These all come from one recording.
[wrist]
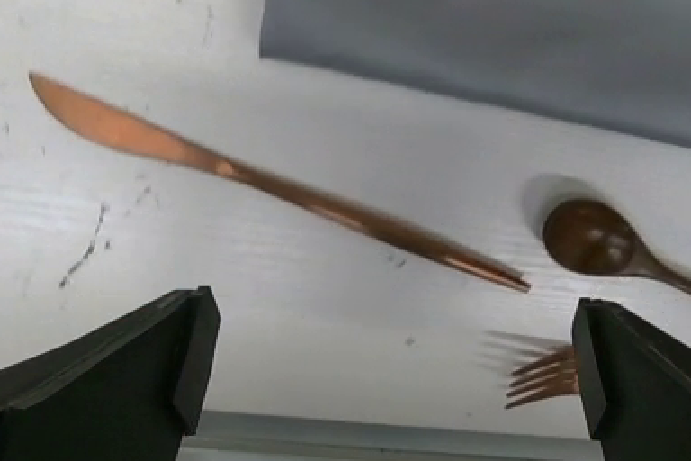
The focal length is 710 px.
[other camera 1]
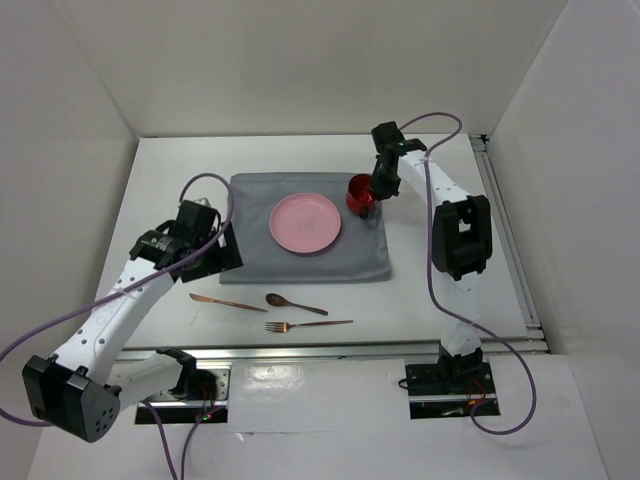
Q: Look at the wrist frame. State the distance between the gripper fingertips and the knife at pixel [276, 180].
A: 0.144 m
